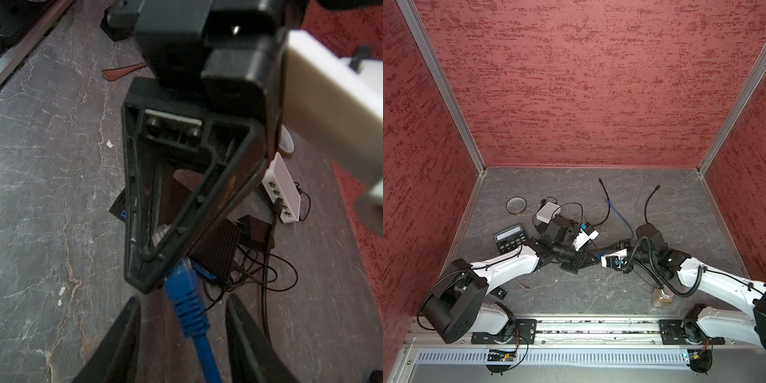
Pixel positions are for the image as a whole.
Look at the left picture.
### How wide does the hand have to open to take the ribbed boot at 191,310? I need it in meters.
0.012

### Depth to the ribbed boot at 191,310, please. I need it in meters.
0.088

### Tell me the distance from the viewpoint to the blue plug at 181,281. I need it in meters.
0.092

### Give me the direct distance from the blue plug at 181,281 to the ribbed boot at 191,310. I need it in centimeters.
1.1

